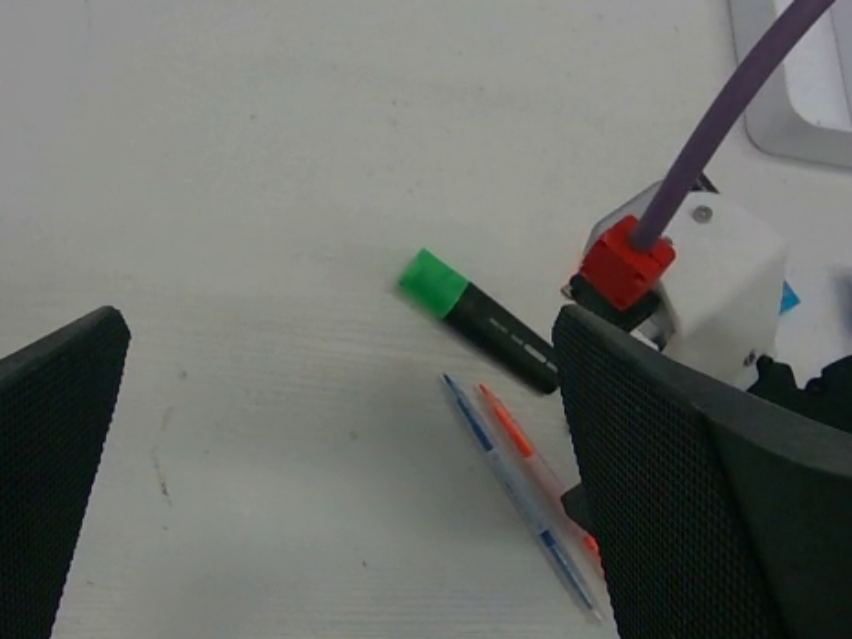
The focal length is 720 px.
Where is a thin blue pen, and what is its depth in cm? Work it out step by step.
Location: (515, 486)
Edge pixels: (442, 374), (600, 619)
Size in the image = √((600 - 442)² + (619 - 374)²) = 292 px
Physical size ≈ 14.5 cm
Depth = focal length × physical size / size in the image = 720 × 14.5 / 292 = 35.8 cm
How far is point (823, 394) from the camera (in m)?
0.15
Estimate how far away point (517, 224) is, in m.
0.43
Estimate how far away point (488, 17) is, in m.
0.48
